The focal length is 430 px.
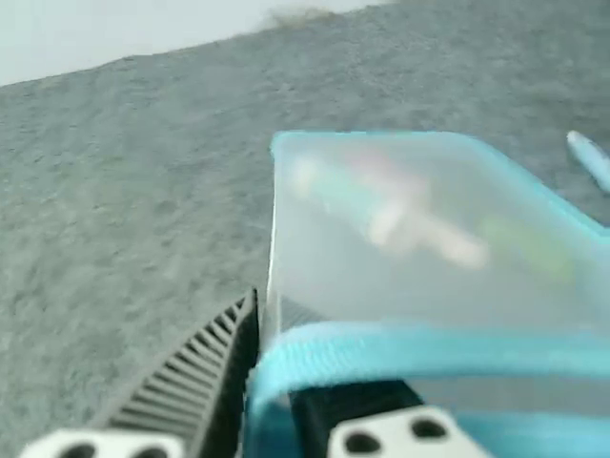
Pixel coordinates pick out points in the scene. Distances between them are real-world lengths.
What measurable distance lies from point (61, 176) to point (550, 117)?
321 millimetres

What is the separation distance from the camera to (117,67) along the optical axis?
361mm

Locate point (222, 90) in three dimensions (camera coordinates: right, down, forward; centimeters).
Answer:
(-6.1, -10.6, 32.4)

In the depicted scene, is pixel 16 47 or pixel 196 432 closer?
pixel 196 432

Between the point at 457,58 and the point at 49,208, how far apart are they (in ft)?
1.00

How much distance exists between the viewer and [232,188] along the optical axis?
26.0 centimetres

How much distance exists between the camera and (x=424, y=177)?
0.23m

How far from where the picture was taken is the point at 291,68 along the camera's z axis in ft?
1.10

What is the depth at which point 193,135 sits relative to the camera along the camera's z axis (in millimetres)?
294

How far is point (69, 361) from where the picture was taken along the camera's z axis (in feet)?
0.67

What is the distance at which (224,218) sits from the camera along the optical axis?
246mm

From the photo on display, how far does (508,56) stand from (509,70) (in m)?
0.02

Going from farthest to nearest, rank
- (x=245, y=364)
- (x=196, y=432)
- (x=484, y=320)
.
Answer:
(x=484, y=320) > (x=245, y=364) > (x=196, y=432)

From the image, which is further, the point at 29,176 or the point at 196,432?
the point at 29,176

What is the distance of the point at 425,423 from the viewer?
0.07 meters

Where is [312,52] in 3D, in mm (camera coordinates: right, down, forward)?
(7, -144, 346)

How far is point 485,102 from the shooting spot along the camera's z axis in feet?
0.97

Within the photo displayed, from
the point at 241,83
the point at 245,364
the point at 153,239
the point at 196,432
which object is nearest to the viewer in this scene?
the point at 196,432

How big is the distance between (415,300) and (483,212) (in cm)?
6.2

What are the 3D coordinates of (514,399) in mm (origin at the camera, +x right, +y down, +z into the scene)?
(75, 60, 153)

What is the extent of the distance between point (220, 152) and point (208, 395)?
0.22m
